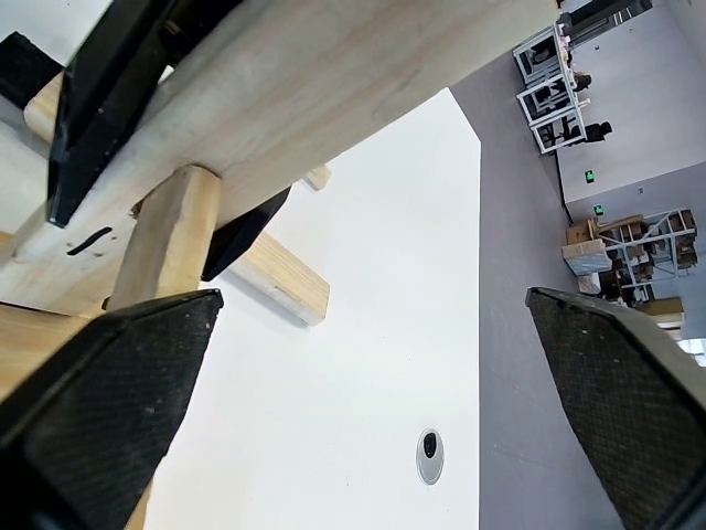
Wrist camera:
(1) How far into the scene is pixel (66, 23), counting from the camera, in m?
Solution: 0.202 meters.
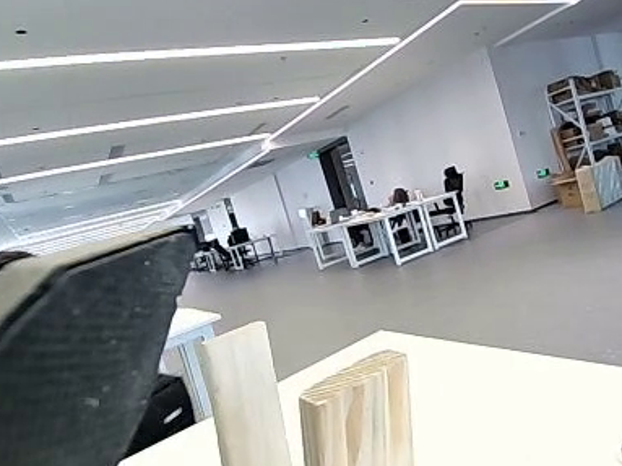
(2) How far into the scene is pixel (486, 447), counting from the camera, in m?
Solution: 0.499 meters.
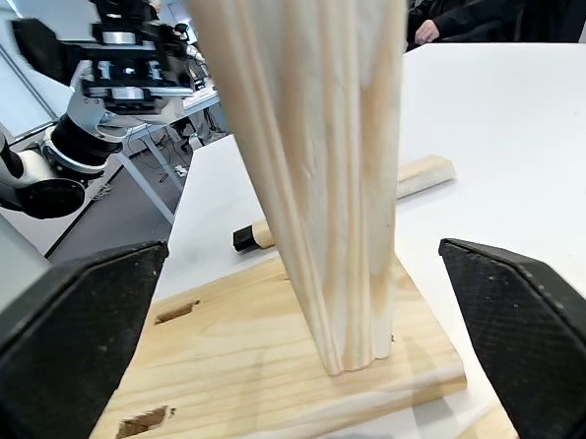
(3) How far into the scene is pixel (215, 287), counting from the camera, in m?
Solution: 0.252 meters.
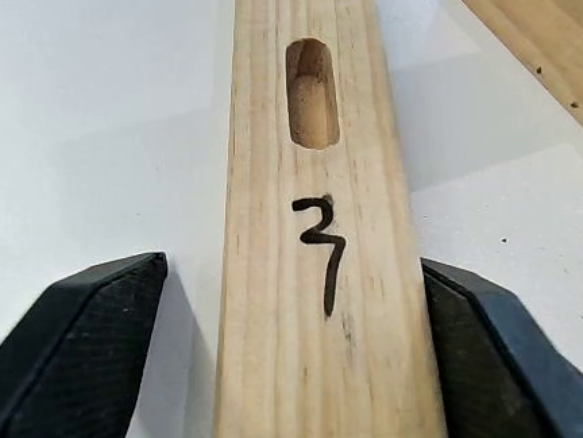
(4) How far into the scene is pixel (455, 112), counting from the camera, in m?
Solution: 0.134 meters.
